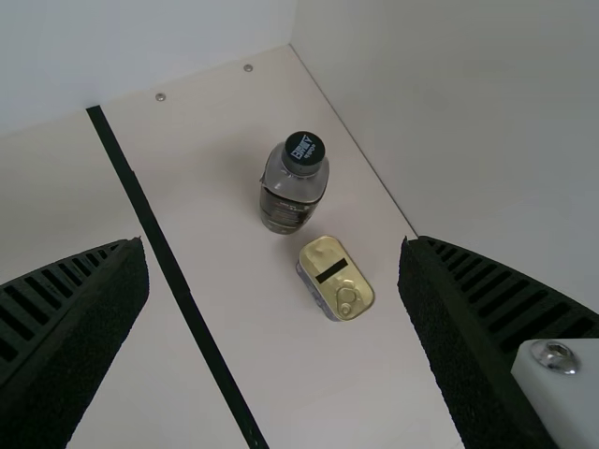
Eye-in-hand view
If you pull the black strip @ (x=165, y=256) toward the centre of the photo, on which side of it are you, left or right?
right
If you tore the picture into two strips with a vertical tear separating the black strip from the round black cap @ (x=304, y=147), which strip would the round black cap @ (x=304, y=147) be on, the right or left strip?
right
